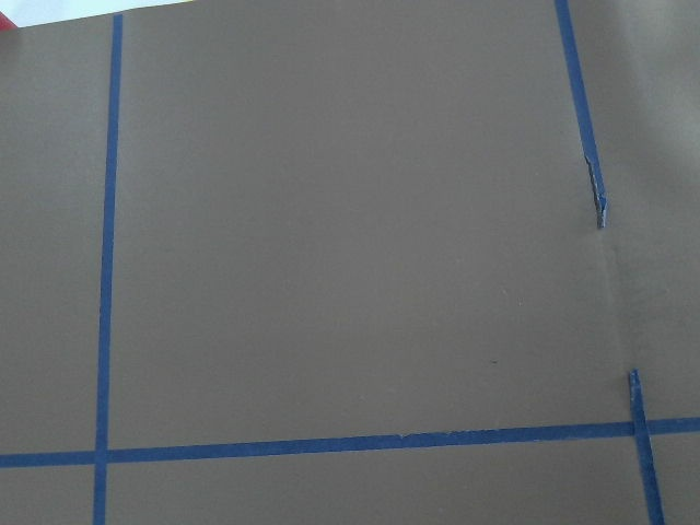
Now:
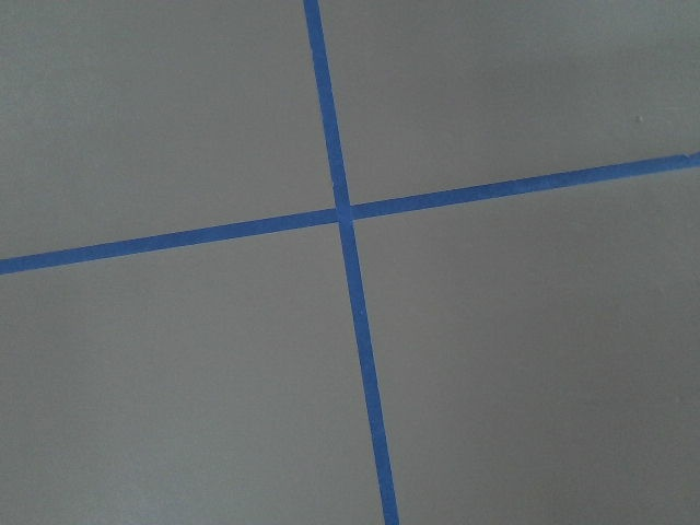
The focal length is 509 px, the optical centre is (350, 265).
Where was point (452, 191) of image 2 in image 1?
[192, 447]
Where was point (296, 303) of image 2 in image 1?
out of view
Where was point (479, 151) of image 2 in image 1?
[220, 413]
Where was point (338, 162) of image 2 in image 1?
[104, 410]
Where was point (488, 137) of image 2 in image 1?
[229, 401]
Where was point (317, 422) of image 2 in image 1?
out of view
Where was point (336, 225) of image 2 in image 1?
[92, 465]
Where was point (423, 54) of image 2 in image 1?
[187, 324]
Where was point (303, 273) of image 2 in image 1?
[59, 506]
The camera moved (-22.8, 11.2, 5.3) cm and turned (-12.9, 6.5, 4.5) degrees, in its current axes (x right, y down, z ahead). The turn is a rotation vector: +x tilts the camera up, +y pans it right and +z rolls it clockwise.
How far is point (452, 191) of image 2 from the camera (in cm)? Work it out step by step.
Match in image 1: (192, 447)
Lens distortion: small
With the camera's turn undone = (192, 447) rotated by (12.9, -6.5, -4.5) degrees = (147, 344)
Shift in x = 147 − 452 = -305 px
Pixels from centre = 147 − 350 = -203 px
Depth = (focal length × move right − pixels from centre × move ahead) ÷ shift = (509 × (-22.8) − (-203) × 5.3) ÷ (-305) = (-11605.2 − (-1075.9)) ÷ (-305) = -10529.3 ÷ (-305) = 34.5 cm
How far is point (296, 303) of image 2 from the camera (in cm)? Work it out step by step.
Match in image 1: out of view, so can't triangulate
Depth ≈ 34.8 cm
